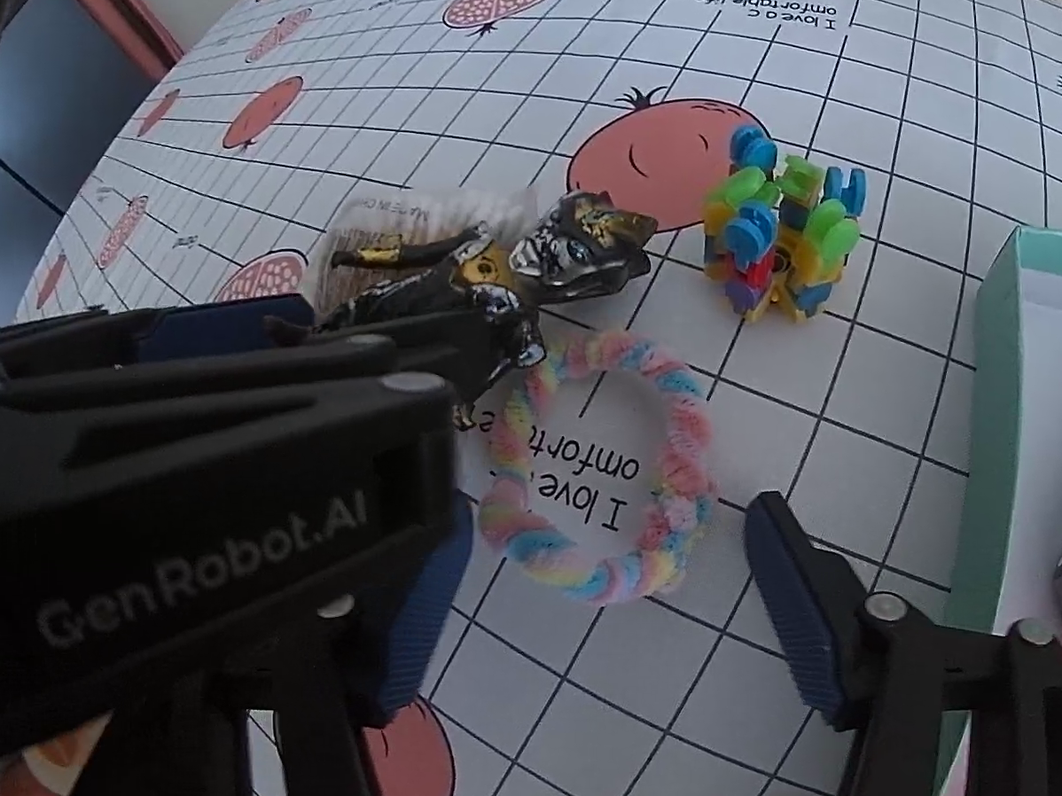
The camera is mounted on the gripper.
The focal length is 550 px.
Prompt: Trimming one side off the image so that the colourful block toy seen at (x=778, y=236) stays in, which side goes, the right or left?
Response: left

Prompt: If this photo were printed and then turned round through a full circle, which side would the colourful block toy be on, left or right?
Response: right

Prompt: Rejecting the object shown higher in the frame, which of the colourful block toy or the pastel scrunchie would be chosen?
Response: the pastel scrunchie

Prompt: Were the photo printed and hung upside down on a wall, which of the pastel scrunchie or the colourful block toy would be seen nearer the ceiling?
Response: the pastel scrunchie

